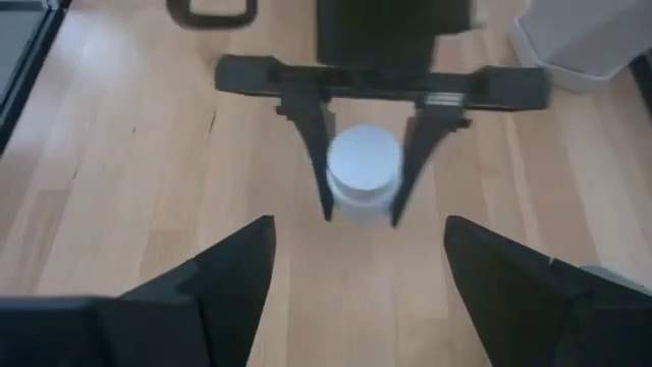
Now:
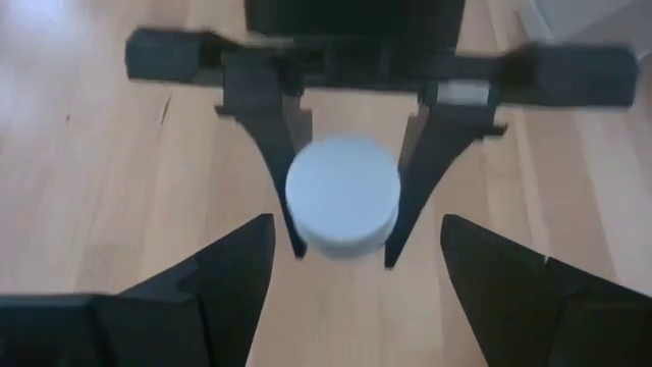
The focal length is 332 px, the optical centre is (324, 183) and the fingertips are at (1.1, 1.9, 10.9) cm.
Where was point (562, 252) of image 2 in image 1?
[552, 239]
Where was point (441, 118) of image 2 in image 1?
[428, 116]
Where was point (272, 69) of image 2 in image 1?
[314, 83]
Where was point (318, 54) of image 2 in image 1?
[345, 73]
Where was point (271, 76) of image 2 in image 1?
[313, 88]
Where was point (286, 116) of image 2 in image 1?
[324, 115]
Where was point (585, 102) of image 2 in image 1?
[524, 104]
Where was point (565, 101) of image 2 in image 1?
[509, 104]
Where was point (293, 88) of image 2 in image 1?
[326, 96]
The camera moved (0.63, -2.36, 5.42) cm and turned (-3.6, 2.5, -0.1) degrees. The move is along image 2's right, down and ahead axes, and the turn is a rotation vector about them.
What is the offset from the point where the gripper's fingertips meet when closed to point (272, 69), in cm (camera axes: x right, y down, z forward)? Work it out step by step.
In image 1: (314, 83)
Lens distortion: small
Without the rotation = (314, 83) rotated by (3.6, -2.5, 0.1) degrees = (299, 59)
Parallax in x = 299 - 272 = 27 px
Pixels from centre = 299 - 324 = -25 px
Depth = (focal length × move right - pixels from centre × move ahead) / parallax = (332 × 0.63 - (-25) × 5.42) / 27 = (209.16 - (-135.5)) / 27 = 344.66 / 27 = 12.8 cm
Right of the camera = (x - centre x) × depth / focal length = (272 - 324) × 12.8 / 332 = -2.0 cm
Down from the camera = (y - centre y) × depth / focal length = (69 - 183) × 12.8 / 332 = -4.4 cm
From the fingertips = (right, down, depth) - fingertips = (-2.0, -4.4, 12.8) - (1.1, 1.9, 10.9) = (-3.1, -6.3, 1.9) cm
Would closing now pinch that exact spot? no
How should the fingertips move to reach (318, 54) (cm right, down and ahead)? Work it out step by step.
In image 1: (345, 73)
Lens distortion: small
Without the rotation = (345, 73) rotated by (3.6, -2.5, 0.1) degrees = (331, 50)
Parallax in x = 331 - 318 = 13 px
Pixels from centre = 331 - 324 = 7 px
Depth = (focal length × move right - pixels from centre × move ahead) / parallax = (332 × 0.63 - 7 × 5.42) / 13 = (209.16 - 37.94) / 13 = 171.22 / 13 = 13.2 cm
Right of the camera = (x - centre x) × depth / focal length = (318 - 324) × 13.2 / 332 = -0.2 cm
Down from the camera = (y - centre y) × depth / focal length = (54 - 183) × 13.2 / 332 = -5.1 cm
From the fingertips = (right, down, depth) - fingertips = (-0.2, -5.1, 13.2) - (1.1, 1.9, 10.9) = (-1.3, -7.0, 2.3) cm
Would closing now pinch that exact spot? no
